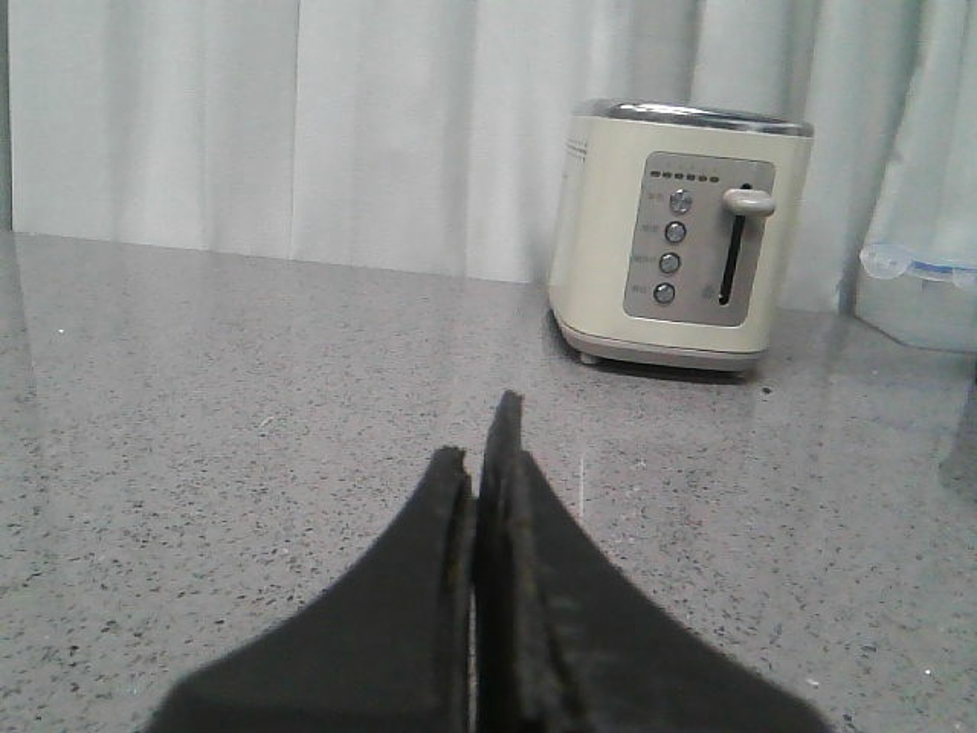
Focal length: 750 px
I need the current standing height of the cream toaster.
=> 171 mm
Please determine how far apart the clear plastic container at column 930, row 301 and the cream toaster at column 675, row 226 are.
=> 318 mm
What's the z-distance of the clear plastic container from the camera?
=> 661 mm
